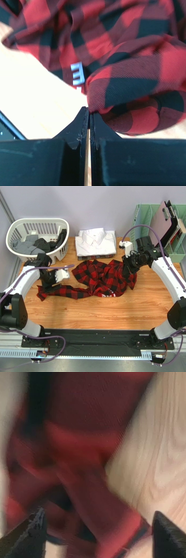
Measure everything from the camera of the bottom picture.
Please give distance of pixel column 31, row 462 from the blurred cloth located at column 86, row 523. [cm] Tell me briefly. -> Roughly 5.0 cm in a straight line.
depth of the blurred cloth located at column 86, row 523
[cm] Tell me briefly. -> 20.2 cm.
Could you tell me how far apart pixel column 133, row 455 and pixel column 70, row 495 really are, in cm? Answer in a sentence. -> My estimate is 4.6 cm.
What's the camera's distance to pixel column 117, row 433, in cm? Tell me briefly. -> 20.2 cm, roughly.
What distance separates pixel column 166, row 506 from the camera, in cm? Answer in a sentence. -> Its depth is about 23.2 cm.
